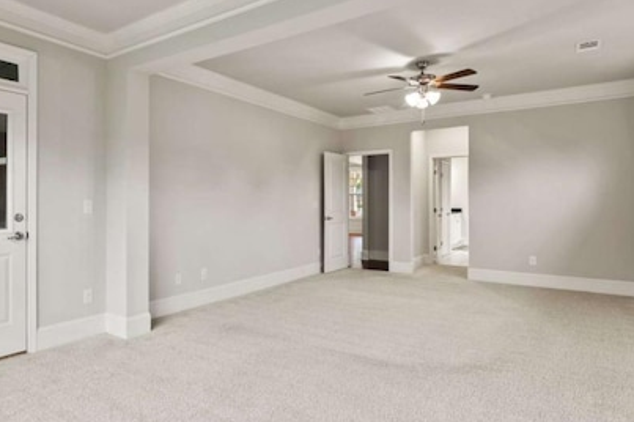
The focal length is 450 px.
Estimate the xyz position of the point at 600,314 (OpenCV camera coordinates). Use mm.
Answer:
(2972, 1091, 5298)

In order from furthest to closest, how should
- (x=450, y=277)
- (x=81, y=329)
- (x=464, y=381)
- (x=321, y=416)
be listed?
(x=450, y=277) → (x=81, y=329) → (x=464, y=381) → (x=321, y=416)

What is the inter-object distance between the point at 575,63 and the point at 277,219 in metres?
4.00

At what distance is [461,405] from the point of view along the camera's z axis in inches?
113

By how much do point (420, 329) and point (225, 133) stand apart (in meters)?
3.17

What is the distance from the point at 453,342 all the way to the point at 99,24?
409 centimetres

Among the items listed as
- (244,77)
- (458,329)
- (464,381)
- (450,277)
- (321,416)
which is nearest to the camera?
(321,416)

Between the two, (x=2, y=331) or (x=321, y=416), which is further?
(x=2, y=331)

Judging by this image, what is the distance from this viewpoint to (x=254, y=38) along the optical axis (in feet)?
10.8

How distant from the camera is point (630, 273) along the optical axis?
637cm

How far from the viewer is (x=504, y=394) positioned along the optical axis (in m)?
3.07

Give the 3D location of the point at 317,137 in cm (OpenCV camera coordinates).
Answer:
(-4, -123, 761)

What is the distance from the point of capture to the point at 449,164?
1012 cm

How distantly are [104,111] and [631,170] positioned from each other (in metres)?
6.39

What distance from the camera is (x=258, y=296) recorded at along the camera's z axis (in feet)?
18.7

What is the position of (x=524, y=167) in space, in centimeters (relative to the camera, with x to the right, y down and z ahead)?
(291, -63, 692)

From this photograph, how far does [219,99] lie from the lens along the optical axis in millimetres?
5453

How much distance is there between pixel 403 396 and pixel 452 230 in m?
9.07

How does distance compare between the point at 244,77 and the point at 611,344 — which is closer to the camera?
the point at 611,344

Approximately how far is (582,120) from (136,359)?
631cm

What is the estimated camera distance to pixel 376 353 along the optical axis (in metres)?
3.76

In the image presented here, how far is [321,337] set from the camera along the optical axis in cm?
413

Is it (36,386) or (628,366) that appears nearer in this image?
(36,386)
